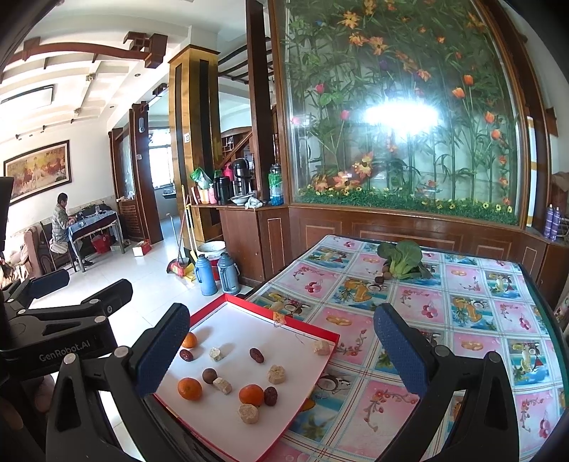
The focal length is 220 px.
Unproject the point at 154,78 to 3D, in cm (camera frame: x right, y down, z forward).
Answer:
(-170.6, -216.3, 195.2)

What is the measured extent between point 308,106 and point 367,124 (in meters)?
0.447

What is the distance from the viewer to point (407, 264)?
1.599 ft

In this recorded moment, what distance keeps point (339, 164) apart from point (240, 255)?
3.501ft

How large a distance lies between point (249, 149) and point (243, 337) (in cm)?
197.0

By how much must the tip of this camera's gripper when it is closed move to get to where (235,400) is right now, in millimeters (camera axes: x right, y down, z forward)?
(-65, 183, 107)

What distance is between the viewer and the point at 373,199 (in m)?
1.336

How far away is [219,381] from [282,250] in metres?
1.471

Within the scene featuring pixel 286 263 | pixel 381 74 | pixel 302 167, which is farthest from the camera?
pixel 286 263

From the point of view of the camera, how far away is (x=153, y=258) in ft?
8.710

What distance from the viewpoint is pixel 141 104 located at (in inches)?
97.67

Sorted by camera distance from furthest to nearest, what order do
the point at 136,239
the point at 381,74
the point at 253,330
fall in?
the point at 136,239 → the point at 381,74 → the point at 253,330

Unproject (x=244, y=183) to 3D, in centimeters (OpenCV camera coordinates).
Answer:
(-32.4, -49.1, 185.3)

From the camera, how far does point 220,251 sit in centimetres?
187.9

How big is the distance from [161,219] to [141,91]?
7.852 feet

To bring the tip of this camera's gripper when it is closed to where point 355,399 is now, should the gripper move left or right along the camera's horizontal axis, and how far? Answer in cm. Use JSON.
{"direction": "right", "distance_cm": 10.1}

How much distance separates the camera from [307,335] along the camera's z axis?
0.359 m

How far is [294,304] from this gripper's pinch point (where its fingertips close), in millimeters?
349

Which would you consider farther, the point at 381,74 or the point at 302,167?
the point at 302,167

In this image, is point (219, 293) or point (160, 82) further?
point (160, 82)

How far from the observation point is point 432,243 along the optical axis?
114.4 cm

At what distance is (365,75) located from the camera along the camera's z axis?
105.6 centimetres

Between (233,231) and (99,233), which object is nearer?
(233,231)

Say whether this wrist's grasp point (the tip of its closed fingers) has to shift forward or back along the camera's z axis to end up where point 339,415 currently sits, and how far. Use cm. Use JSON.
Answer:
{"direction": "forward", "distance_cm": 8.2}

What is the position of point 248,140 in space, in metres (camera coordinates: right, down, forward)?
(-0.312, -0.921, 1.856)

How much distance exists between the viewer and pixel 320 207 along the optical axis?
1.459 metres

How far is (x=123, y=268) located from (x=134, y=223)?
1.315 metres
